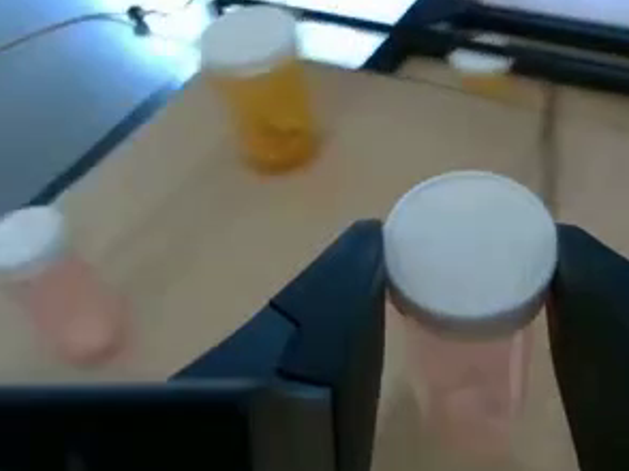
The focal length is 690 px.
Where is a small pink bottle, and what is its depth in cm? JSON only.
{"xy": [24, 253], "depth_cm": 22.3}
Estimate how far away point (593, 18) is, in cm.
65.3
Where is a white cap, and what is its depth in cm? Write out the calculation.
Pixel: (251, 35)
Edge pixels: (202, 40), (296, 40)
Size in pixels = 296 − 202 = 94 px
Actual size ≈ 4.1 cm
Depth = focal length × actual size / size in pixels = 690 × 4.1 / 94 = 30.1 cm
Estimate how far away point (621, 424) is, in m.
0.075
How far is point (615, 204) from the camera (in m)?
0.480
